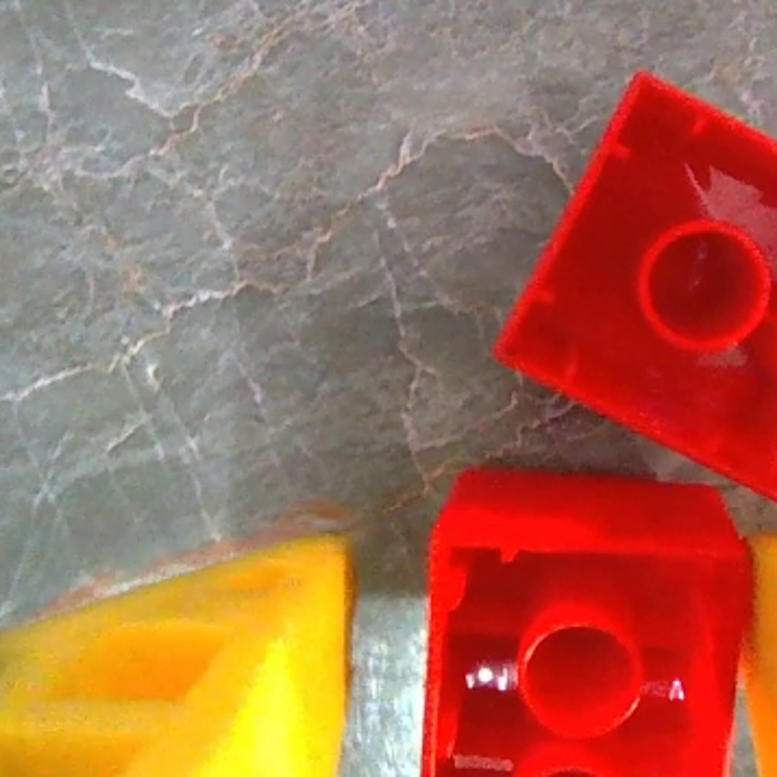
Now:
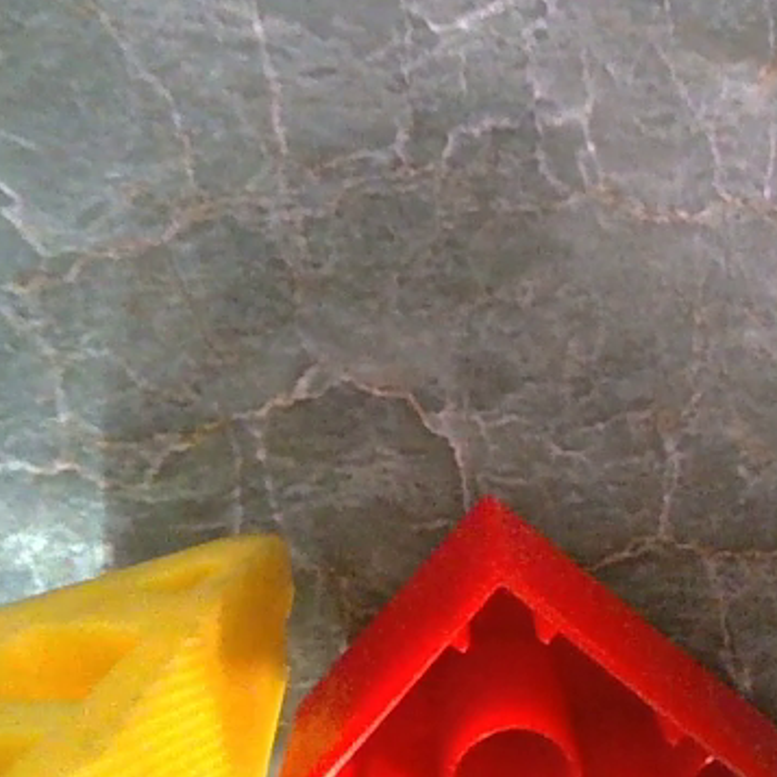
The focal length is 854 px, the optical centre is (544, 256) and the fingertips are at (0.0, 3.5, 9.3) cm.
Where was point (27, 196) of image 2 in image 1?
[140, 74]
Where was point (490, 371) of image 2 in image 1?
[558, 84]
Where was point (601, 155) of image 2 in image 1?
out of view
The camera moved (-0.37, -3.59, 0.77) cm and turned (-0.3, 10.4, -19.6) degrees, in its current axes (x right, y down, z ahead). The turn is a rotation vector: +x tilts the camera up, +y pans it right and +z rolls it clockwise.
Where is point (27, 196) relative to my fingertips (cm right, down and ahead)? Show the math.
In image 1: (140, 74)
Lens distortion: small
Corrected for the turn = (140, 74) rotated by (0.3, -10.4, 19.6) degrees = (32, -116)
Disparity in y = -116 - 196 = -312 px
Pixels from centre = -116 - 256 = -372 px
Depth = (focal length × move down - pixels from centre × move ahead) / disparity = (854 × (-3.59) - (-372) × 0.77) / (-312) = (-3065.86 - (-286.44)) / (-312) = -2779.42 / (-312) = 8.9 cm
Right of the camera = (x - centre x) × depth / focal length = (27 - 544) × 8.9 / 854 = -5.4 cm
Down from the camera = (y - centre y) × depth / focal length = (196 - 256) × 8.9 / 854 = -0.6 cm
From the fingertips = (right, down, depth) - fingertips = (-5.4, -0.6, 8.9) - (0.0, 3.5, 9.3) = (-5.4, -4.1, -0.4) cm
Would closing now pinch that exact spot? no
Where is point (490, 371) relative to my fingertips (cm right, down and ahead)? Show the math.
In image 1: (558, 84)
Lens distortion: small
Corrected for the turn = (558, 84) rotated by (0.3, -10.4, 19.6) degrees = (463, 67)
Disparity in y = 67 - 371 = -304 px
Pixels from centre = 67 - 256 = -189 px
Depth = (focal length × move down - pixels from centre × move ahead) / disparity = (854 × (-3.59) - (-189) × 0.77) / (-304) = (-3065.86 - (-145.53)) / (-304) = -2920.33 / (-304) = 9.6 cm
Right of the camera = (x - centre x) × depth / focal length = (490 - 544) × 9.6 / 854 = -0.6 cm
Down from the camera = (y - centre y) × depth / focal length = (371 - 256) × 9.6 / 854 = 1.3 cm
From the fingertips = (right, down, depth) - fingertips = (-0.6, 1.3, 9.6) - (0.0, 3.5, 9.3) = (-0.6, -2.2, 0.3) cm
Would closing now pinch that exact spot? no
